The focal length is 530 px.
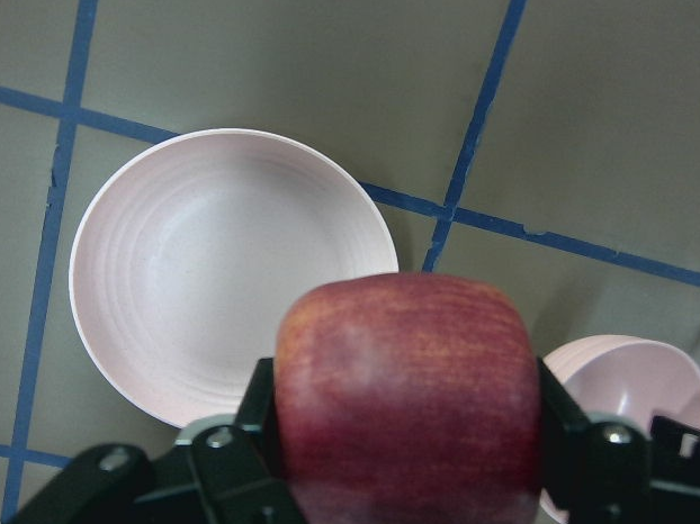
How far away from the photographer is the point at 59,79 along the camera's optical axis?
1.019 ft

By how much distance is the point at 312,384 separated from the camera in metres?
0.125

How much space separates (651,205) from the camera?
358 mm

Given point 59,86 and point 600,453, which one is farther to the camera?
point 59,86

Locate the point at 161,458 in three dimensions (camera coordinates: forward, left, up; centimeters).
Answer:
(11.0, 3.9, -4.1)

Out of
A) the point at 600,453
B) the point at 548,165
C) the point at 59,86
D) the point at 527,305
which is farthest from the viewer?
the point at 527,305

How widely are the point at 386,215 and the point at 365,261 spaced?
3.4 cm

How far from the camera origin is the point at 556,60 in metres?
0.328

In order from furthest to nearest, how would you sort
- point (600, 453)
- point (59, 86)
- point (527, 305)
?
point (527, 305) → point (59, 86) → point (600, 453)

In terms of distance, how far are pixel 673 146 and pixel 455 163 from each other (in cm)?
15.0

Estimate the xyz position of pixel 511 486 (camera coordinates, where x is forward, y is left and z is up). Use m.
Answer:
(0.119, -0.037, -0.051)

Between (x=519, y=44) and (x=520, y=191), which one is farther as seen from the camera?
(x=520, y=191)

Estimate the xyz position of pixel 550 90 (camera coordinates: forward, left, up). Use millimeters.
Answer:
(332, -128, 110)

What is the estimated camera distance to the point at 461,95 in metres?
0.329

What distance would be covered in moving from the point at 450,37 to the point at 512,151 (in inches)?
3.22

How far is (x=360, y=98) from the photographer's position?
12.82 inches

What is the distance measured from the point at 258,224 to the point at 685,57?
0.296m

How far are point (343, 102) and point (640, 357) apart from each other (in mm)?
242

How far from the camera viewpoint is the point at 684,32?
32.8 centimetres

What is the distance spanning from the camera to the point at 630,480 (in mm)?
91

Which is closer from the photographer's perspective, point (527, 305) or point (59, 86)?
point (59, 86)

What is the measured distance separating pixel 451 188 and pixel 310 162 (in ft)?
0.320

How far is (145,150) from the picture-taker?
32.5cm
